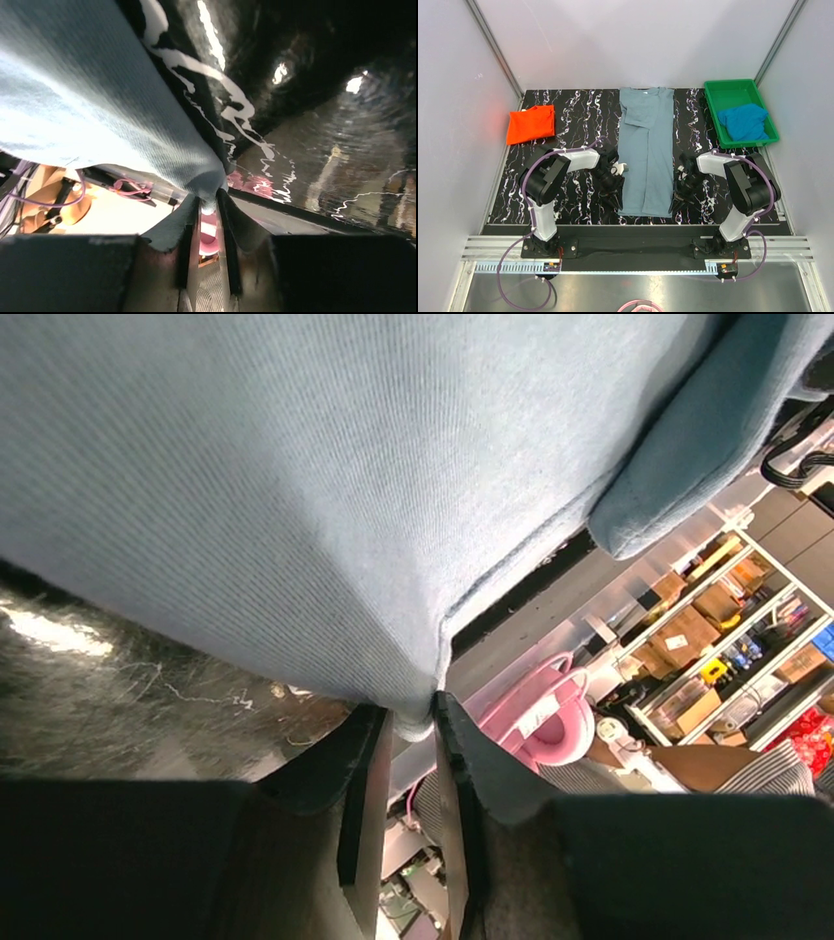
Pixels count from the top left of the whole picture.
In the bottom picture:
Could you check which is nearer to the camera, the point at [266, 738] or the cloth seen at [326, 484]? Tell me briefly.
The cloth seen at [326, 484].
Could you check which is nearer to the camera, the point at [541, 707] or the point at [425, 525]? Tell me briefly.
The point at [425, 525].
Could you check which is nearer to the camera, the point at [500, 372] or the point at [742, 581]? Tell me briefly.
The point at [500, 372].
Could you check which is nearer to the camera, the point at [785, 527] or the point at [327, 474]? Tell me briefly.
The point at [327, 474].
The cloth seen at [326, 484] is how far from the point at [742, 581]? No need to be exact. Tell me briefly.
Close to 410 cm.
